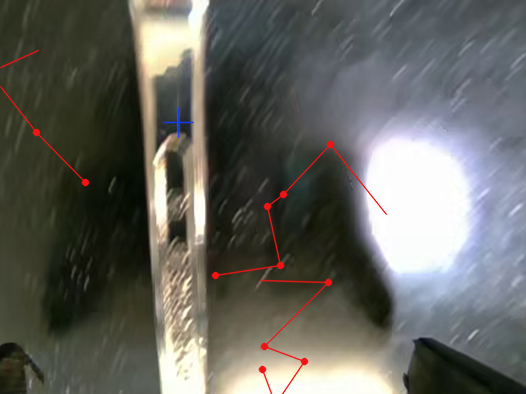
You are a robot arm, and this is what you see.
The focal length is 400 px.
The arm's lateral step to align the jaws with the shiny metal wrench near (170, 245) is 1 centimetre to the left.
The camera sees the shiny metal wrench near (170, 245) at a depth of 10 centimetres.
